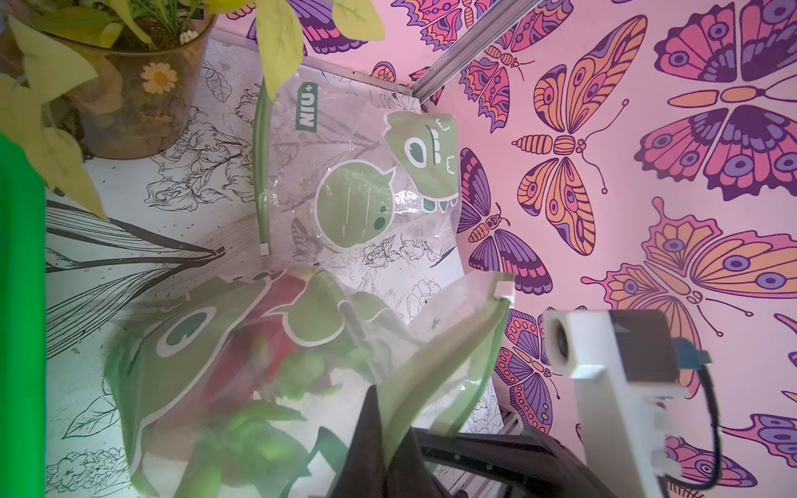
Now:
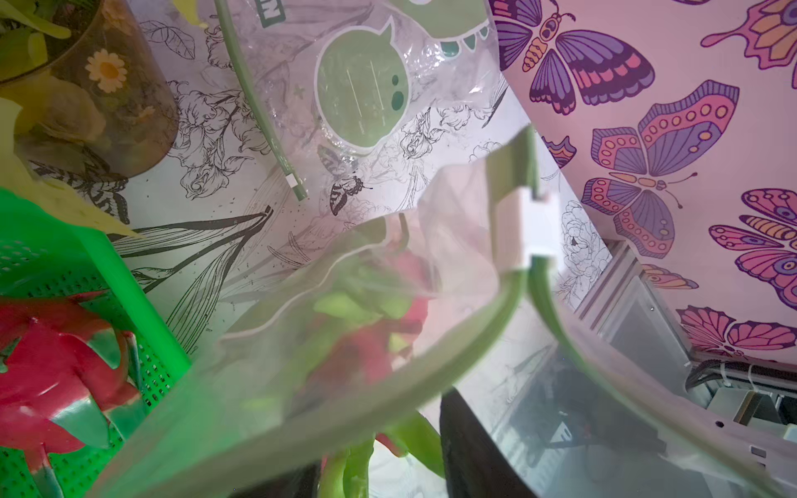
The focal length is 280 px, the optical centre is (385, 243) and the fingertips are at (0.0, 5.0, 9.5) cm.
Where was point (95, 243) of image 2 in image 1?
[27, 198]
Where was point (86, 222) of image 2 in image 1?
[59, 180]
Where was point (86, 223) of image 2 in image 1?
[57, 181]
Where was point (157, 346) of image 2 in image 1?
[19, 337]
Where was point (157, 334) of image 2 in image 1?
[30, 323]
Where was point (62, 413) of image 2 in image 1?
out of view
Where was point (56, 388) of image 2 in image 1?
out of view
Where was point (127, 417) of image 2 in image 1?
out of view
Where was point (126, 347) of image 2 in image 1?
out of view
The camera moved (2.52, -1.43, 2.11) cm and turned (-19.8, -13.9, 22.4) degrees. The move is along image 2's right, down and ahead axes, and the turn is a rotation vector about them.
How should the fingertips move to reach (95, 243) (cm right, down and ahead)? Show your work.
Match in image 1: (27, 198)
Lens distortion: small
Without the rotation = (27, 198) rotated by (19.8, 13.9, -22.4) degrees = (149, 222)
Shift in x = 149 - 95 = 54 px
Pixels from centre = 149 - 385 = -236 px
Depth = (focal length * move right - pixels from centre * move ahead) / shift = (280 * 2.52 - (-236) * 2.11) / 54 = (705.6 - (-497.96)) / 54 = 1203.56 / 54 = 22.3 cm
Right of the camera = (x - centre x) * depth / focal length = (95 - 385) * 22.3 / 280 = -23.1 cm
Down from the camera = (y - centre y) * depth / focal length = (243 - 243) * 22.3 / 280 = 0.0 cm
Offset = (right, down, depth) - fingertips = (-23.1, 0.0, 22.3) - (0.0, 5.0, 9.5) = (-23.1, -5.0, 12.8) cm
Between the fingers? no
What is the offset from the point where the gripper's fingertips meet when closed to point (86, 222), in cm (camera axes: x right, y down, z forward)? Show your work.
Match in image 1: (59, 180)
Lens distortion: small
Without the rotation = (59, 180) rotated by (19.8, 13.9, -22.4) degrees = (157, 200)
Shift in x = 157 - 86 = 71 px
Pixels from centre = 157 - 385 = -228 px
Depth = (focal length * move right - pixels from centre * move ahead) / shift = (280 * 2.52 - (-228) * 2.11) / 71 = (705.6 - (-481.08)) / 71 = 1186.68 / 71 = 16.7 cm
Right of the camera = (x - centre x) * depth / focal length = (86 - 385) * 16.7 / 280 = -17.8 cm
Down from the camera = (y - centre y) * depth / focal length = (222 - 243) * 16.7 / 280 = -1.3 cm
Offset = (right, down, depth) - fingertips = (-17.8, -1.3, 16.7) - (0.0, 5.0, 9.5) = (-17.8, -6.3, 7.2) cm
Between the fingers? no
